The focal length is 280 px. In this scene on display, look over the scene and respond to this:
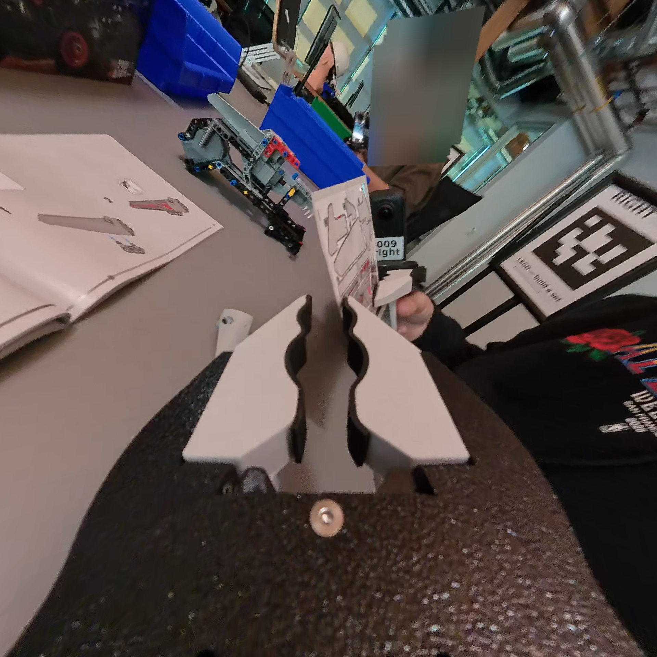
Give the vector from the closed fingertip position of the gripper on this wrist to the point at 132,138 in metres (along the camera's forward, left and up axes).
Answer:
(0.137, 0.206, 0.185)

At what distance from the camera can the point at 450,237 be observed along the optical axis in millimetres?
4003

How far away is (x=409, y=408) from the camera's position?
76mm

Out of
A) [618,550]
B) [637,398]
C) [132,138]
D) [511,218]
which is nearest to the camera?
[618,550]

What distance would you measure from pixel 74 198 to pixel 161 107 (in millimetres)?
283

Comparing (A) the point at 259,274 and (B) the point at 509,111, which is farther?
(B) the point at 509,111

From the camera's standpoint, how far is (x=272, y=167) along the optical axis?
1.164 feet

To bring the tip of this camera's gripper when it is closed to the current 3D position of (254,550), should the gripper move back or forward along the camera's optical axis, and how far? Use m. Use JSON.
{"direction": "back", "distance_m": 0.107}

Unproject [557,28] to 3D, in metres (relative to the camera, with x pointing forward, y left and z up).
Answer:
(2.362, -1.963, 2.570)

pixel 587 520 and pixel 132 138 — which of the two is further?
pixel 132 138

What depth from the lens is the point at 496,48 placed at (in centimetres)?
317.9

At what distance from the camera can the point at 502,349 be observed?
376 mm

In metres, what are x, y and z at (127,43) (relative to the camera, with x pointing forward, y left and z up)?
(0.312, 0.228, 0.322)

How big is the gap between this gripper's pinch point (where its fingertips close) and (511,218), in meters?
4.571

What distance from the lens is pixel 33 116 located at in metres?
0.217

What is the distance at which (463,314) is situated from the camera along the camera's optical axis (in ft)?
11.628

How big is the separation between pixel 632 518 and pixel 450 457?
0.724 ft

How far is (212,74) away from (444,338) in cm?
56.5

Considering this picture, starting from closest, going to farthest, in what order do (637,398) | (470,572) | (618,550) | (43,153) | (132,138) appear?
(470,572)
(618,550)
(43,153)
(637,398)
(132,138)

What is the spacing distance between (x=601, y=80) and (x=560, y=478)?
405.9 centimetres

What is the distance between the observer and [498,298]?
3251 mm

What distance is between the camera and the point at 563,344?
31.0 centimetres

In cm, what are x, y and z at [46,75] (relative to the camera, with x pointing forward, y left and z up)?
(25.6, 26.2, 23.6)

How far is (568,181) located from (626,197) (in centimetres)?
361.8

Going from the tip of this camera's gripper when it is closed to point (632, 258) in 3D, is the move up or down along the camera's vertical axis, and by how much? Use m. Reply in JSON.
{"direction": "up", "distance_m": 0.128}

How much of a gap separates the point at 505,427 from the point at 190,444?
7.9 centimetres

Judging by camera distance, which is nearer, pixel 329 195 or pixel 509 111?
pixel 329 195
